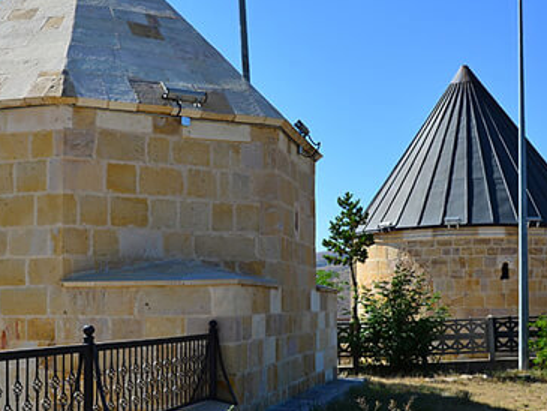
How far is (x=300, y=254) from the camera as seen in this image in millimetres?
11124

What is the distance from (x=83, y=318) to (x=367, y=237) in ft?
48.2

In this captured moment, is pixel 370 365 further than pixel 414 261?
No

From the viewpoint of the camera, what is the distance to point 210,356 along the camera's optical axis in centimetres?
794

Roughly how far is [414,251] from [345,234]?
99.8 inches

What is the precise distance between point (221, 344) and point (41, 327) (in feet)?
7.08

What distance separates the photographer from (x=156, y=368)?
6.95m

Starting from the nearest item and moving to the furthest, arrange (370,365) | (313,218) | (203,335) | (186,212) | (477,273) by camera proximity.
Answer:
(203,335), (186,212), (313,218), (370,365), (477,273)

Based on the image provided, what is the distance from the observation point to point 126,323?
806 cm

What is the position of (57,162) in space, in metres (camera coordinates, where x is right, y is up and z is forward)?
(-2.54, 0.50, 8.49)

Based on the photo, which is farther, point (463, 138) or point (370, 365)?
point (463, 138)

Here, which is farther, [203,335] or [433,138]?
[433,138]

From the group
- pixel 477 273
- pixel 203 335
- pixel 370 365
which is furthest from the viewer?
pixel 477 273

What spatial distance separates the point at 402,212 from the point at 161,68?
1267 cm

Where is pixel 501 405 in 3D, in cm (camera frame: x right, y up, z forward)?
(332, -292, 1050)

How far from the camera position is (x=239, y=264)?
372 inches

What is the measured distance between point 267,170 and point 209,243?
130 cm

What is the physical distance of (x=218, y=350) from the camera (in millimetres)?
7997

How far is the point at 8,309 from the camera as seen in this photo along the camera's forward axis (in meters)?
8.50

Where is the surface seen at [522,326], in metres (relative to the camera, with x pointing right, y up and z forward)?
(5.21, -2.54, 15.22)

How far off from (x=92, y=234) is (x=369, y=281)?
574 inches

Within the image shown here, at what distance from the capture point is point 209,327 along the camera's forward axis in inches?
313

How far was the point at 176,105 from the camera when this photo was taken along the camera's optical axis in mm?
9178
